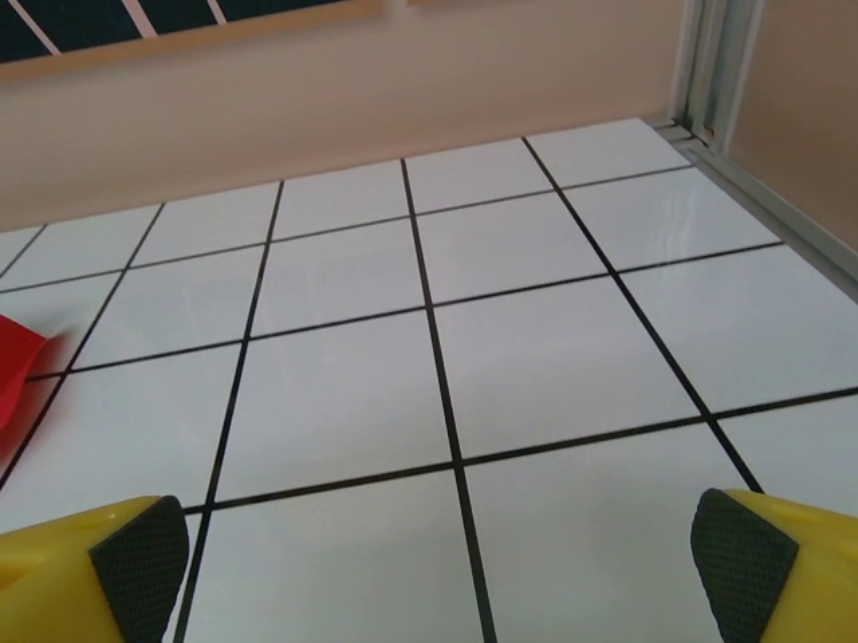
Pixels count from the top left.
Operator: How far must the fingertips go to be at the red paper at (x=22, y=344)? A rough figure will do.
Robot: 12 in
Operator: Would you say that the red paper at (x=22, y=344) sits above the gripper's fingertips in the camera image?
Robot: yes
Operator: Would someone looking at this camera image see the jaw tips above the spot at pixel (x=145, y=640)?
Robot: yes
